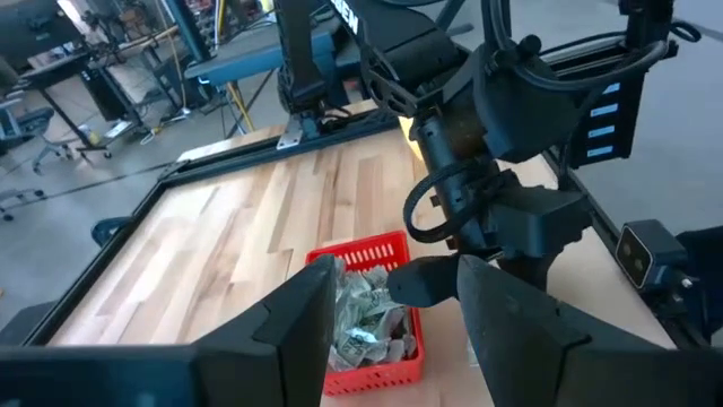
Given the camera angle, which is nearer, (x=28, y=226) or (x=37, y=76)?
(x=28, y=226)

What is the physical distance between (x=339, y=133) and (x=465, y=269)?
2.066 ft

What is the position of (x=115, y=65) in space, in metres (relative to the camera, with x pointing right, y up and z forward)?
(-2.321, 1.329, 3.373)

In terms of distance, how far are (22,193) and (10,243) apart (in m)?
0.91

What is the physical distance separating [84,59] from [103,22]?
0.41 metres

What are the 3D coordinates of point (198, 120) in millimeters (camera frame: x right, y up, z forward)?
(-1565, 820, 3424)

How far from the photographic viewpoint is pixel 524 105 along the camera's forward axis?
21.7 cm

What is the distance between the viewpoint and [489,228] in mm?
267

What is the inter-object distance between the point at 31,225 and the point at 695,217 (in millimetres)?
3828

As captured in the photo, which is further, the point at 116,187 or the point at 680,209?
the point at 116,187

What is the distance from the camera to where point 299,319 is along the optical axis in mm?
67

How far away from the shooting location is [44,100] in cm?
338.4

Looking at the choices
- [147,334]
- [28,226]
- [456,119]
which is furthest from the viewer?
[28,226]

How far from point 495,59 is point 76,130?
13.692 feet

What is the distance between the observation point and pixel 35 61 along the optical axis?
307.5 cm

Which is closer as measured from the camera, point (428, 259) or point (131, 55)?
point (428, 259)

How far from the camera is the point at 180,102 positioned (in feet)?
11.36

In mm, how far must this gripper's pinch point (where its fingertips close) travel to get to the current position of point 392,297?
191

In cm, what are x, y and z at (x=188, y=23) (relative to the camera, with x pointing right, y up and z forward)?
(-46.1, 48.1, 94.6)

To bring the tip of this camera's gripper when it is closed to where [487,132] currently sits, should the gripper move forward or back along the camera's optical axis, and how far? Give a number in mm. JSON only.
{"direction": "forward", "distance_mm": 116}

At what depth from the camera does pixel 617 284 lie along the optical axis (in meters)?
0.34

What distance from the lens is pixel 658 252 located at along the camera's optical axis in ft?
0.95

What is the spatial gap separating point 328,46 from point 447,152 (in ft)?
2.55

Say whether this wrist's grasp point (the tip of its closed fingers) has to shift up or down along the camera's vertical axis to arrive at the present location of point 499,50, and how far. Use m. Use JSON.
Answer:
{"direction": "up", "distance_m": 0.113}

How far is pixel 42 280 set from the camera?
2034 mm

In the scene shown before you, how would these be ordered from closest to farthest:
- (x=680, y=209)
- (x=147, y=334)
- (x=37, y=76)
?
(x=147, y=334) < (x=680, y=209) < (x=37, y=76)

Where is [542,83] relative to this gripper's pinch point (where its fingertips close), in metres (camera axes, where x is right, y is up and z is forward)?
(0.095, 0.092, 0.104)
